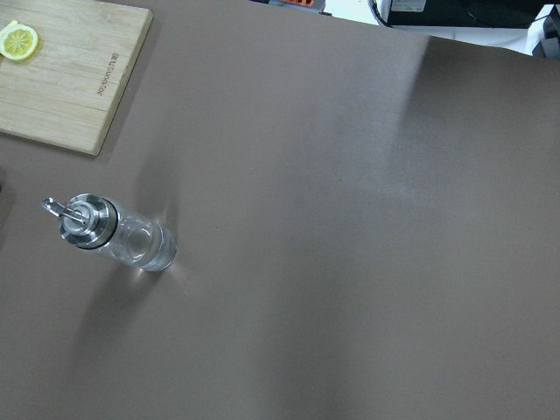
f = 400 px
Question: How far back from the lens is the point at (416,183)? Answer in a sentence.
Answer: The point at (416,183) sits about 51.6 centimetres away.

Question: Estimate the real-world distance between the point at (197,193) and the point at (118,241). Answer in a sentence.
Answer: It's about 16.2 centimetres.

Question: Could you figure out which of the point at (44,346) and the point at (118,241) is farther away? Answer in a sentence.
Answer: It's the point at (44,346).

